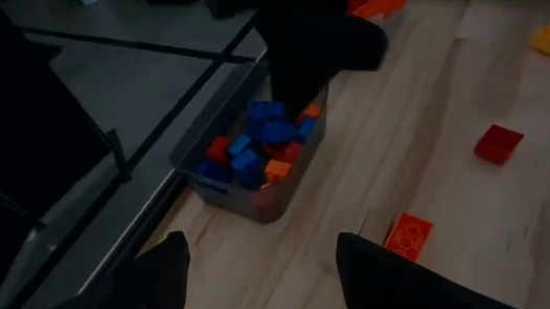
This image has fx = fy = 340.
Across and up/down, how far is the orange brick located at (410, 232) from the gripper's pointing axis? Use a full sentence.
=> Aligning the claw with the orange brick located at (410, 232) in the end effector's frame takes 16.3 centimetres right and 9.8 centimetres down.
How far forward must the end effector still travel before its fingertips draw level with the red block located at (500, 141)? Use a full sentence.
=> Counting only the direction the gripper points, the red block located at (500, 141) is ahead of the jaw tips by 26.9 centimetres.
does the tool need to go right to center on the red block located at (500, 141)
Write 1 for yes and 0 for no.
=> 1
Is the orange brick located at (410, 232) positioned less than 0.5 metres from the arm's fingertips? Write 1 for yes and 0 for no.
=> 1
